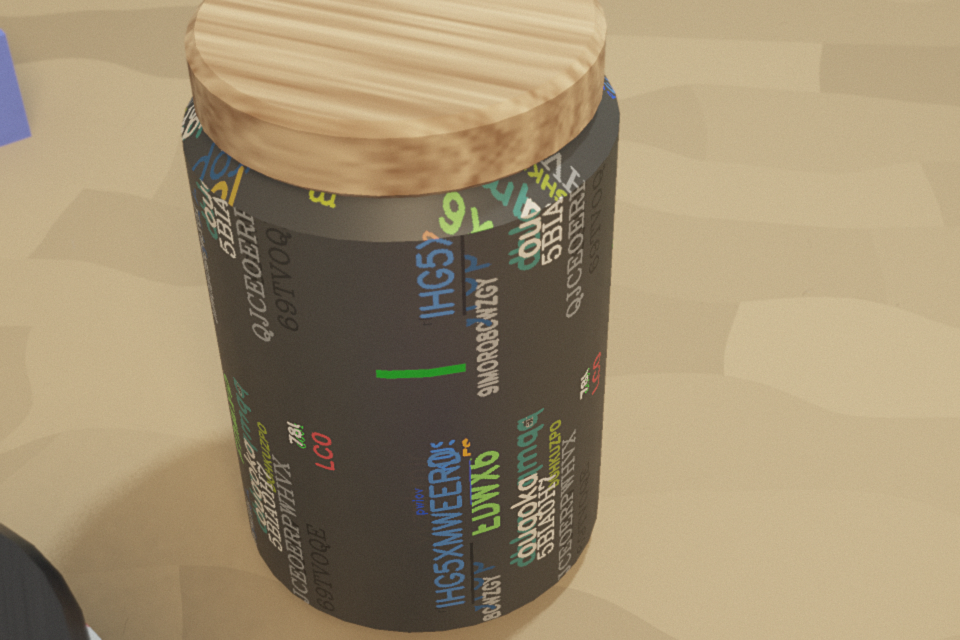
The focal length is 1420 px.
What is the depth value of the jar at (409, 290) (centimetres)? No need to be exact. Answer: 24
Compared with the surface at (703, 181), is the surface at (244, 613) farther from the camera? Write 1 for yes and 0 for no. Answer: 0
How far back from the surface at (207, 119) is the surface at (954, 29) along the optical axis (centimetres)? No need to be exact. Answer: 26
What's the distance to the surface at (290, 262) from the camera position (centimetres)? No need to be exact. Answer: 24
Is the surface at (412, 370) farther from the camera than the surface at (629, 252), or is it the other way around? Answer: surface at (629, 252)
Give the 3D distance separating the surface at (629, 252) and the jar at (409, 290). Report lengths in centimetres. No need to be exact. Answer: 18
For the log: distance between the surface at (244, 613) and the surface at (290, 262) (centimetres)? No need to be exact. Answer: 10
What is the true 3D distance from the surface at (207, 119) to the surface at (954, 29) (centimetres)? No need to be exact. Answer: 35
